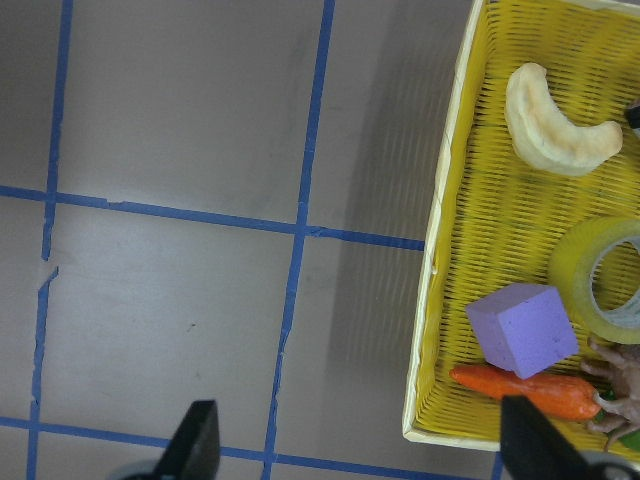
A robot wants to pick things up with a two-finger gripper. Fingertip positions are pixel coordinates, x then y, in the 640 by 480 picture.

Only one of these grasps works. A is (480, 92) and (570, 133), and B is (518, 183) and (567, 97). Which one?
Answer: B

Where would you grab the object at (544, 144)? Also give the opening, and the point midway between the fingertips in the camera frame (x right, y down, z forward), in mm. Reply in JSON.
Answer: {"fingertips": [[519, 176], [566, 108]], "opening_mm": 73, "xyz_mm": [200, -90, 418]}

